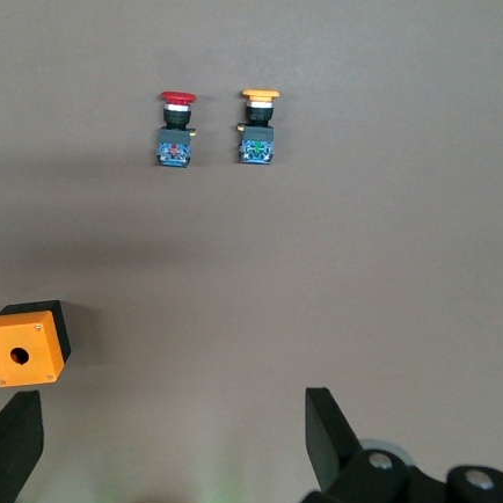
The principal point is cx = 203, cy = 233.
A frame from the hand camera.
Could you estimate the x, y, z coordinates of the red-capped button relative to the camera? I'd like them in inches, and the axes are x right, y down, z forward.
(-1.1, -4.3, 18.7)
